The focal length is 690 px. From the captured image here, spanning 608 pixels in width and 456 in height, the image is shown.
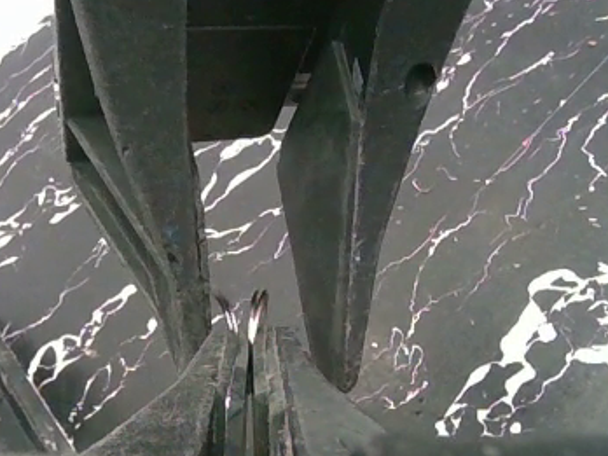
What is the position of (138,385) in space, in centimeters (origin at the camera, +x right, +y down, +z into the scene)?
(-8.5, 8.1, 34.8)

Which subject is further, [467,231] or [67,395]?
[67,395]

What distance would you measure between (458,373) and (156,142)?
197 mm

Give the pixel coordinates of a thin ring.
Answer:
(255,308)

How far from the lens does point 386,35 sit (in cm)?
14.0

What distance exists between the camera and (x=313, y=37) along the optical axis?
16.6 cm

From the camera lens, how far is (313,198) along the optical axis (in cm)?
17.4

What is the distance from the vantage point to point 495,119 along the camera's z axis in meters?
0.368

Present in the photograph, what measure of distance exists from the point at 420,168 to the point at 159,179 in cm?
24.7

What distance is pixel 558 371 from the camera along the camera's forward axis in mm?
275

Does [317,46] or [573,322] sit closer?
[317,46]

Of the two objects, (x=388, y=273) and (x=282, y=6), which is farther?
(x=388, y=273)

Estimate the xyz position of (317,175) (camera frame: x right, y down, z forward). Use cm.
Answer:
(0.3, -1.3, 17.1)

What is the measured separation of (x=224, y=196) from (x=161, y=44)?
287 mm

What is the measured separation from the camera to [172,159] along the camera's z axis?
0.137 m

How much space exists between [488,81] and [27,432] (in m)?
0.316

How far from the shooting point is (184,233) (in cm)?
14.4

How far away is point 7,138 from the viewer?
0.554 m
